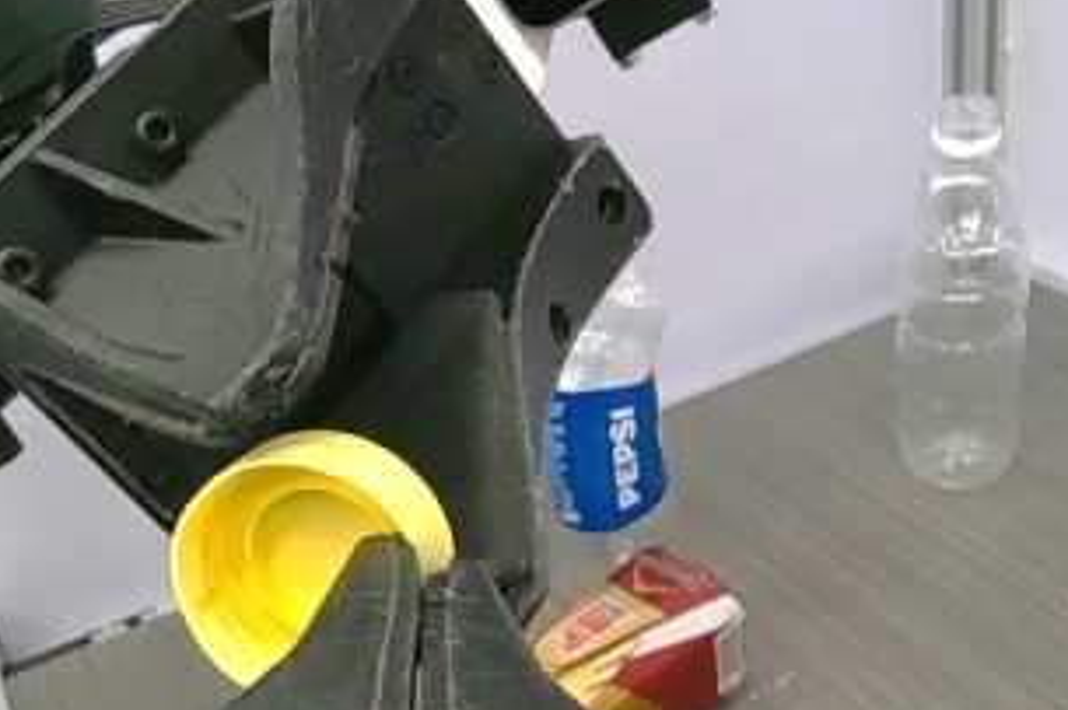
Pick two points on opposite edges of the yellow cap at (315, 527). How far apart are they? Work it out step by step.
Physical size ≈ 2.9 cm
Endpoints: (180, 608), (412, 470)
Size in the image = √((412 - 180)² + (608 - 470)²) = 270 px
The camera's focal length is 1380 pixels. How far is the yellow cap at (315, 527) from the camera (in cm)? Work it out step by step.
Distance = focal length × physical size / size in the image = 1380 × 2.9 / 270 = 14.8 cm
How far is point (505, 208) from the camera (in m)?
0.24
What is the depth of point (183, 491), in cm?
21.6
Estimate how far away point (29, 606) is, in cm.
81.7
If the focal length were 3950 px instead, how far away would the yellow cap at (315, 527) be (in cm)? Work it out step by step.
Distance = focal length × physical size / size in the image = 3950 × 2.9 / 270 = 42.4 cm
